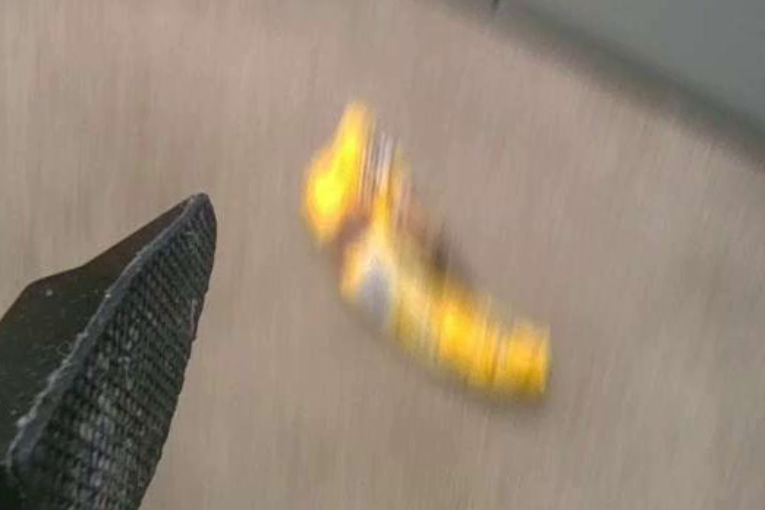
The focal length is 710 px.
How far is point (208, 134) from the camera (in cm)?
53.1
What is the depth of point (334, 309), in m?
0.455
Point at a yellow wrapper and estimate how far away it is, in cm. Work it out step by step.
Location: (419, 286)
Opposite edges: (316, 155), (514, 400)
Size in pixels = √((514 − 316)² + (400 − 155)²) = 315 px
True size ≈ 20.7 cm
Distance = focal length × true size ÷ size in pixels = 710 × 20.7 ÷ 315 = 46.7 cm
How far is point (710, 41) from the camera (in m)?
0.716
